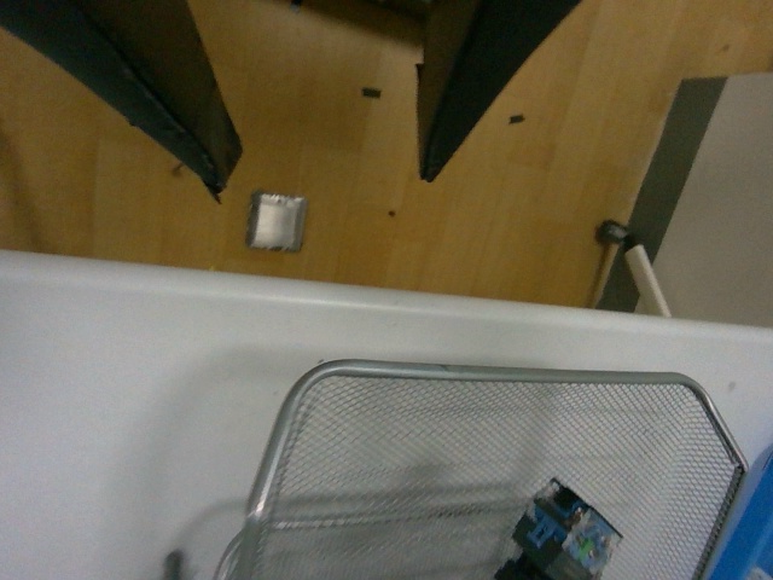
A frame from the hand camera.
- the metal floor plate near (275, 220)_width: 10 cm
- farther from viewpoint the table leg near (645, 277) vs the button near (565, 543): the table leg
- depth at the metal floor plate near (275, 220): 95 cm
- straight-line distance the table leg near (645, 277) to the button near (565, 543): 110 cm
